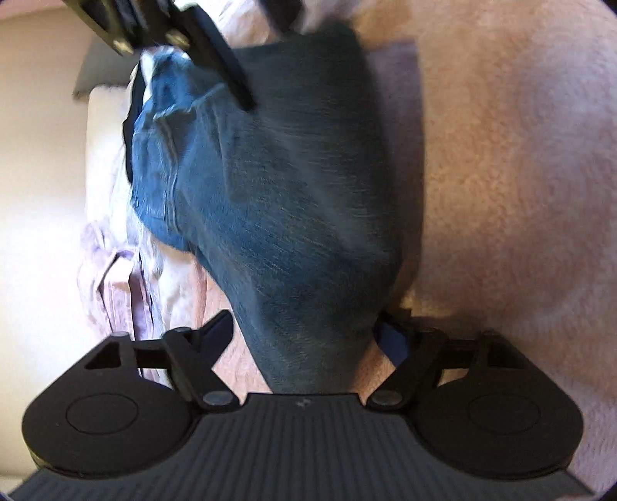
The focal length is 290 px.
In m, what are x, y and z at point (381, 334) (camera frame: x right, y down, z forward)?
(0.033, 0.036, 0.114)

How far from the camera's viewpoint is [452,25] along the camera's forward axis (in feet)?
0.215

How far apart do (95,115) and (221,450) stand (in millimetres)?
1301

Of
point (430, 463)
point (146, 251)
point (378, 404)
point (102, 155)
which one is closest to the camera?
point (430, 463)

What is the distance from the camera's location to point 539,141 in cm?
5.9

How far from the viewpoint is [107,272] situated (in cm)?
69.1

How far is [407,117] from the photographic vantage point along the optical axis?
9.5cm

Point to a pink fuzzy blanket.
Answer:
[501, 193]

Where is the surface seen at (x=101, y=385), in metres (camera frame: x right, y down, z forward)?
(-0.053, 0.035, 0.054)

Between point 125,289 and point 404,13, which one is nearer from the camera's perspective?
point 404,13

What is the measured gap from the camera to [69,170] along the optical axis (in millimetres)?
911

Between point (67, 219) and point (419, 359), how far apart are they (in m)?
1.432

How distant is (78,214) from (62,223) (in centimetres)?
10.0

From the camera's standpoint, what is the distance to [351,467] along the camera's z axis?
42 mm

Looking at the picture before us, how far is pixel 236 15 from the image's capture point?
0.585 ft

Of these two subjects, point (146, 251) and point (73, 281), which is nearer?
point (146, 251)

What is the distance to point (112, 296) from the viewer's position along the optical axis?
2.290 ft
